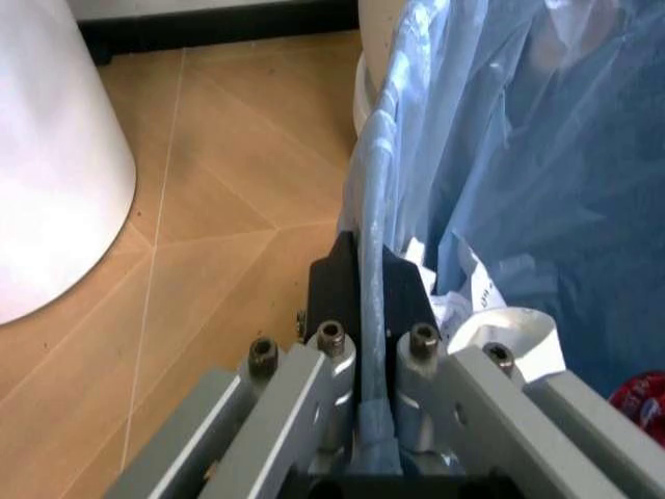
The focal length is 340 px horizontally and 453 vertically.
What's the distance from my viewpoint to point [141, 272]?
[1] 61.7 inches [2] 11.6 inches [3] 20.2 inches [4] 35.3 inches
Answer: [3] 20.2 inches
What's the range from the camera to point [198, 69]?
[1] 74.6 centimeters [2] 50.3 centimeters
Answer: [1] 74.6 centimeters
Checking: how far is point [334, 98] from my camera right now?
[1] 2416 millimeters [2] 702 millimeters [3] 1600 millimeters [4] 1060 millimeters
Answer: [2] 702 millimeters
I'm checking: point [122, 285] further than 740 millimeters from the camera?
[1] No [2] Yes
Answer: [1] No
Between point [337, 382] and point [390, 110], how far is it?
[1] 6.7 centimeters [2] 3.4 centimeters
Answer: [1] 6.7 centimeters
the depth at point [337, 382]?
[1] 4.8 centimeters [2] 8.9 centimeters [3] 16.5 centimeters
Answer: [2] 8.9 centimeters
